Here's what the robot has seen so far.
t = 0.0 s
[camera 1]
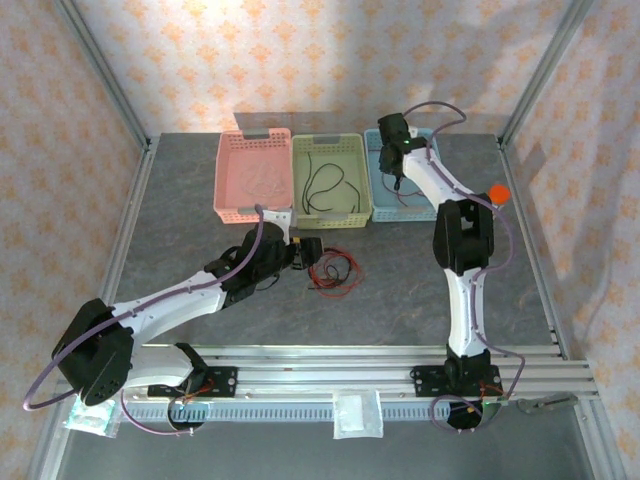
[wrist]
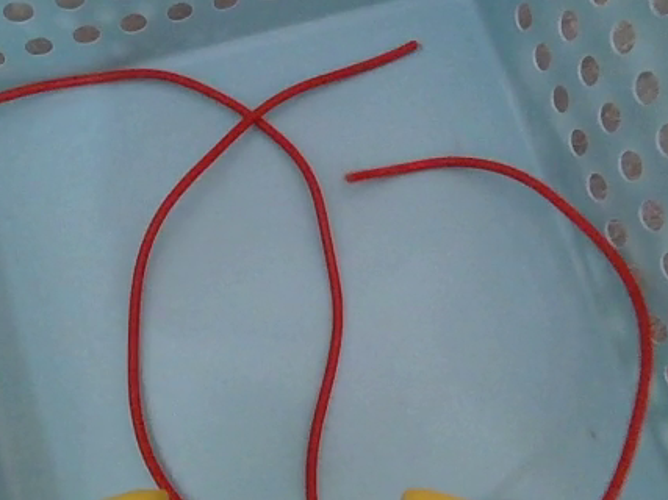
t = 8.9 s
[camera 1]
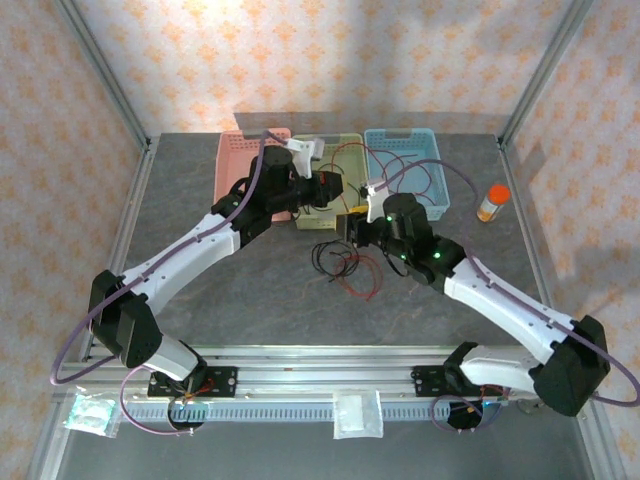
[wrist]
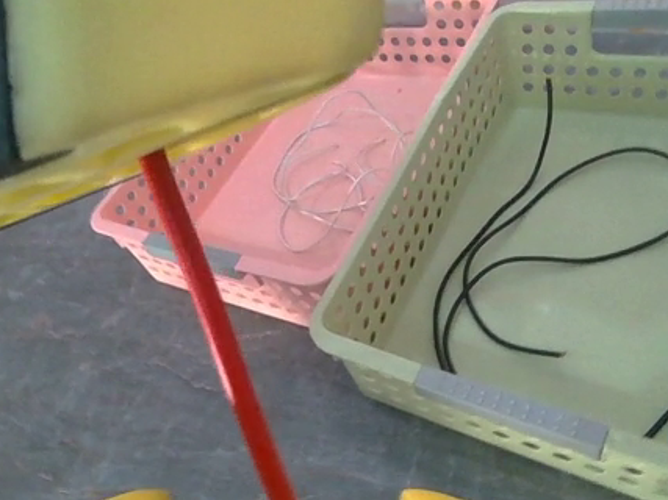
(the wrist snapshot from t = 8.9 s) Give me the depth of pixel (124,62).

46 mm

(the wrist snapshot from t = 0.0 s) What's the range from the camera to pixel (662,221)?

169 mm

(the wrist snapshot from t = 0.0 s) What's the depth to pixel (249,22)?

205 mm

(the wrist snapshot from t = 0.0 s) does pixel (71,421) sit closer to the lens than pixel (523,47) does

yes

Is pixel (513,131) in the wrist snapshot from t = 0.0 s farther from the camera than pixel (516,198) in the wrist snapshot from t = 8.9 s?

no

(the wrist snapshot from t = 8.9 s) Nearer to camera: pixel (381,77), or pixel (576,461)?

pixel (576,461)

